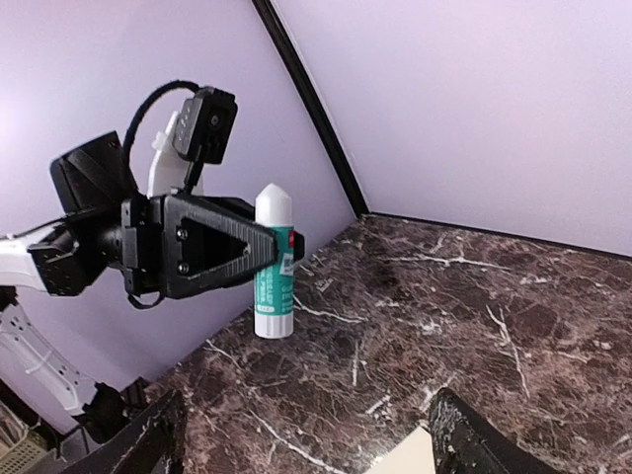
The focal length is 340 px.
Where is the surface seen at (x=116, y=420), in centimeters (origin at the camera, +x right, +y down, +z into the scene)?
(-31.4, 30.0, 44.1)

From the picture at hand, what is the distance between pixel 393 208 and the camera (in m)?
0.846

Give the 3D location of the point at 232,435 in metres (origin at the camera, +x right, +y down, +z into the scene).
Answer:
(-0.114, 0.306, 0.453)

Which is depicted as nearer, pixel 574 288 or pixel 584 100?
pixel 584 100

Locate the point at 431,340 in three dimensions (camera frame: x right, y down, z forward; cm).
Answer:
(18.2, 15.0, 45.7)

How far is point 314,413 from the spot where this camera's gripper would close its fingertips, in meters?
0.396

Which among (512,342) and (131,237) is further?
(512,342)

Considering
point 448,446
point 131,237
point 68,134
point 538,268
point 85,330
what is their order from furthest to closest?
point 85,330 → point 68,134 → point 538,268 → point 131,237 → point 448,446

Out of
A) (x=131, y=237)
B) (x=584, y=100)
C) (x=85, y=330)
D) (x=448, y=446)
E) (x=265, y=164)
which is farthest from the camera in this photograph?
(x=265, y=164)

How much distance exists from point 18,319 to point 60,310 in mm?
219

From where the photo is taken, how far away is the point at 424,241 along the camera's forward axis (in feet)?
2.203

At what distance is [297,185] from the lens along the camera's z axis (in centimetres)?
83.6

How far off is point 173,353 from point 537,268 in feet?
2.489

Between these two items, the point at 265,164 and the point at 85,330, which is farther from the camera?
the point at 265,164

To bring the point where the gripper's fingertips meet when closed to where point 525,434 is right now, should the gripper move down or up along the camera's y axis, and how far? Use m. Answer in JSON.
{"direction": "down", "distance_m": 0.163}

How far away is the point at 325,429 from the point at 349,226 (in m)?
0.552

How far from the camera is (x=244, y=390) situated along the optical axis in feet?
1.740

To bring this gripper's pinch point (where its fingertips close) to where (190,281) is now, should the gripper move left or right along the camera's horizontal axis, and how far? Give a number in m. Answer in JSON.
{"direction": "left", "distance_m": 0.071}

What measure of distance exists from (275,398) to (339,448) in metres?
0.152

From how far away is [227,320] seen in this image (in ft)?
2.550

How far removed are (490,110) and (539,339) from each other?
363mm

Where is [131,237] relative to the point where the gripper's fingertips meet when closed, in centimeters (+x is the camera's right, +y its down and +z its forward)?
(-10.9, -5.2, 9.7)

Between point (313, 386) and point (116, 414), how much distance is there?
334mm

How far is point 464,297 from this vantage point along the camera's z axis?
1.614 ft

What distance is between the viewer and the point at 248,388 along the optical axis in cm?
53.2

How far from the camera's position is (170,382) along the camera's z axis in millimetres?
631

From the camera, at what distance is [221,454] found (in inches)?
16.82
